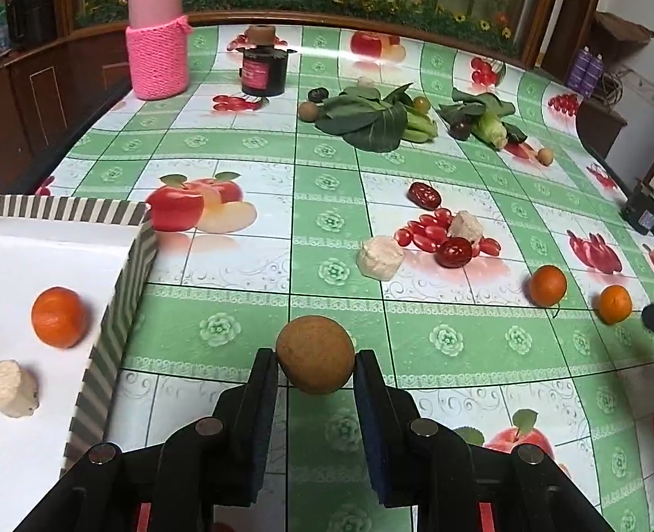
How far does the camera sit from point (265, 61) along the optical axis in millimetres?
372

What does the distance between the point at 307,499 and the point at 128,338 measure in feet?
0.421

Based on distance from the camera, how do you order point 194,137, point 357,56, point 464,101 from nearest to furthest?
point 194,137, point 464,101, point 357,56

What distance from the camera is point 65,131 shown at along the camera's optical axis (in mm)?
308

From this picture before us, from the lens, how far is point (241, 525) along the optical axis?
0.403 ft

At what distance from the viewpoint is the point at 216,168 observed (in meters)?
0.290

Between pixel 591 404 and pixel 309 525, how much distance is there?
7.93 inches

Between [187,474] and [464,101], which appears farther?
[464,101]

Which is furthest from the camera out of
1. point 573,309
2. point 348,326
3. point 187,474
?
point 573,309

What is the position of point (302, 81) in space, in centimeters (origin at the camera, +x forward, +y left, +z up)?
(46.1, 3.3, 26.3)

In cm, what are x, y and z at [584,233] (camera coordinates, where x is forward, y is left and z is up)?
(32.6, -29.2, 3.9)

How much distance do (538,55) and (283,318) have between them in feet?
5.757

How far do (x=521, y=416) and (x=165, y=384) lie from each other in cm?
20.2

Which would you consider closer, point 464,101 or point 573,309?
point 573,309

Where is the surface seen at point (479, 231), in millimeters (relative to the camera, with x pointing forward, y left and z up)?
(256, -117, 27)

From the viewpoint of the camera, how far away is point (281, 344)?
11.6 cm

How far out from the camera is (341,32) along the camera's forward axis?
18.82 inches

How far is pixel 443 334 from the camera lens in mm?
211

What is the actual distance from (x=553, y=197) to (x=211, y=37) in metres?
0.548

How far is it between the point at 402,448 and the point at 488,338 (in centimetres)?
16.5

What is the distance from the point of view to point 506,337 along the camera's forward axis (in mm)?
215

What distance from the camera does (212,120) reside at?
0.350 metres
